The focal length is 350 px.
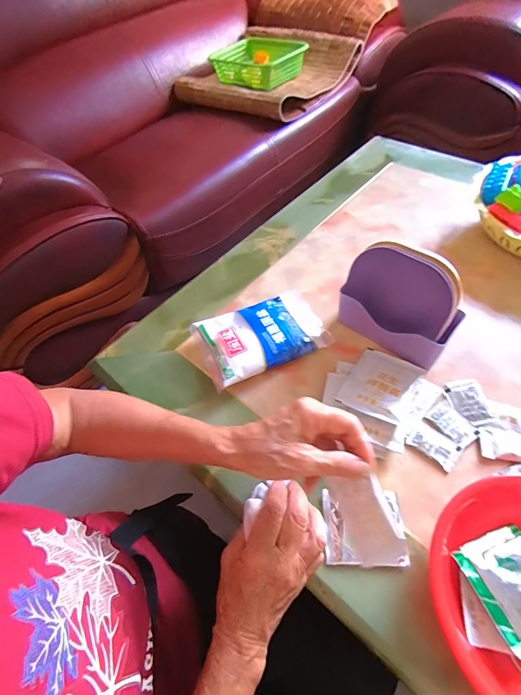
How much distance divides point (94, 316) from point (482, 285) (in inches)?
33.07

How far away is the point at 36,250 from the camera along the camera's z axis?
2.386ft

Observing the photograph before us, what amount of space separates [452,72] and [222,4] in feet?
3.084

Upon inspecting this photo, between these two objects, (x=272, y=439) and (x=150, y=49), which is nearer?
(x=272, y=439)

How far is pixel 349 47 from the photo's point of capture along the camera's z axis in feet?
3.670

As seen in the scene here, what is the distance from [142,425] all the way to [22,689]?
0.570 ft

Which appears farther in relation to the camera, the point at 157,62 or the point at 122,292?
the point at 157,62

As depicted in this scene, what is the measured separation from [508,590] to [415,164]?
72.6 centimetres

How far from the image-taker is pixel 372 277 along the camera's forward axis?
439mm

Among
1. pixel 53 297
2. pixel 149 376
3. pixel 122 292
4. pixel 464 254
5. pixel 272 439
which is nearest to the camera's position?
pixel 272 439

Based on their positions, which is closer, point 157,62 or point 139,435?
point 139,435

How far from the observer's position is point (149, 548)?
0.415m

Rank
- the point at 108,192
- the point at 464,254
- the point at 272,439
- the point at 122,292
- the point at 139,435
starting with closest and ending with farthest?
1. the point at 272,439
2. the point at 139,435
3. the point at 464,254
4. the point at 122,292
5. the point at 108,192

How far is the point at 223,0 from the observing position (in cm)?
133.6

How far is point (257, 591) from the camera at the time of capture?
305mm

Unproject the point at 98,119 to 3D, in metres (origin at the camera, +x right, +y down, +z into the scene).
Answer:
(-0.540, -0.759, 1.155)

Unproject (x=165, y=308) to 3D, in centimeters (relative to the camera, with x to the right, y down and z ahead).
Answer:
(-14.7, -6.1, 54.8)

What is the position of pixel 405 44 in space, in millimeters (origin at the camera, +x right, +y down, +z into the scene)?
(446, -934, 1067)

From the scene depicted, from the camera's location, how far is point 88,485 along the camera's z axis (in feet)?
1.680

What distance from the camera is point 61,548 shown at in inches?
10.86

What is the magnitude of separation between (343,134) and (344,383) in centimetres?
113.5

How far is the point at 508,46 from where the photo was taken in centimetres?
92.6

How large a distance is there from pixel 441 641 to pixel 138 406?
341 mm
